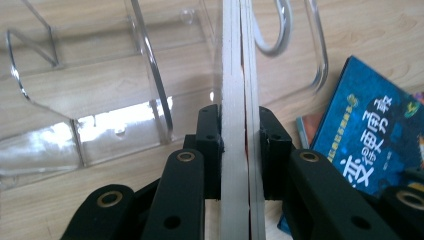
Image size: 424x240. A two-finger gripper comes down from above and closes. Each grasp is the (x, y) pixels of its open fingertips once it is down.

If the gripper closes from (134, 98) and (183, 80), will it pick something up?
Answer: Yes

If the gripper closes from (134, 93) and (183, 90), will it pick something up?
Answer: Yes

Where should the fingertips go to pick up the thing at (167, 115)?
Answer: [[144, 99], [174, 91]]

